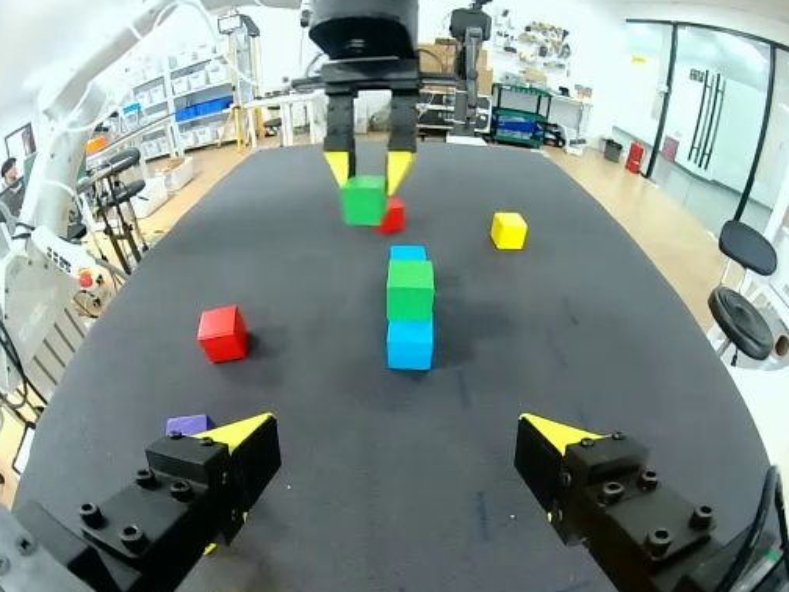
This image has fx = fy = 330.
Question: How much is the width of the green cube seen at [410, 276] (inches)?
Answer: That'd be about 1.2 in.

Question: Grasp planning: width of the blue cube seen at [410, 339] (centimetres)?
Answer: It's about 3.0 cm across.

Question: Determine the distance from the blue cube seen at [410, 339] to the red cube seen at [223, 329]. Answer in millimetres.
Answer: 136 mm or so.

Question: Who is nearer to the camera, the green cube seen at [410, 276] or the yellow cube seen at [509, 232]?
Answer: The green cube is nearer.

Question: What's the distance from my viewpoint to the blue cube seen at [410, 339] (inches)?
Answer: Depth: 8.5 in.

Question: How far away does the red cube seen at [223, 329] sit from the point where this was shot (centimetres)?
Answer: Looks like 21.2 cm.

